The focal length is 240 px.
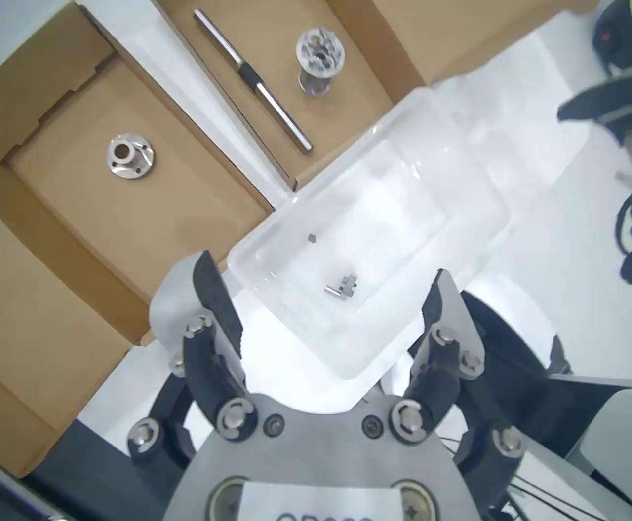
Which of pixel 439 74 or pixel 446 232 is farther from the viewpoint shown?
pixel 446 232

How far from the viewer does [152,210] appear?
293 mm

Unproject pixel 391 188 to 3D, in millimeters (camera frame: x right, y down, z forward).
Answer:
(122, -113, 354)

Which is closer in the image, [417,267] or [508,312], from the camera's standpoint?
[417,267]

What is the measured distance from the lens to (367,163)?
1.125ft

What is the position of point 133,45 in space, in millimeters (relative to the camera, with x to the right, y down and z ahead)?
(-228, -279, 273)

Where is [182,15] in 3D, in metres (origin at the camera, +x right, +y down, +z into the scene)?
(-0.168, -0.324, 0.278)

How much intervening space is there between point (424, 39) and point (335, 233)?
0.262m

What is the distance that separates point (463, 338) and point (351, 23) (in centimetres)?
41.5

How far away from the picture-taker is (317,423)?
5.9cm

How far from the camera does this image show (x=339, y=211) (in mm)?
343

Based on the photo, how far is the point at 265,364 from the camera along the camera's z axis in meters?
0.345

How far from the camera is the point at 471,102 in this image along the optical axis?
14.37 inches

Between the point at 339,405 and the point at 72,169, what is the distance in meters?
0.494

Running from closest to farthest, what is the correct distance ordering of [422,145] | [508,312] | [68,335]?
[68,335]
[422,145]
[508,312]

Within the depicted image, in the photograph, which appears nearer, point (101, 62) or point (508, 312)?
point (101, 62)

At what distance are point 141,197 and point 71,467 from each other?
26.19 inches

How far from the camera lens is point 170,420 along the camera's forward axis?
7.5 cm

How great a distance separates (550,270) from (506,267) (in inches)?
4.61

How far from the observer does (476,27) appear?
0.857ft

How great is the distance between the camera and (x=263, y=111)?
1.014 ft

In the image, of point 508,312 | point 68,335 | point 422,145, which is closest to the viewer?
point 68,335

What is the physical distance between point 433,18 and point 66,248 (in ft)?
1.688
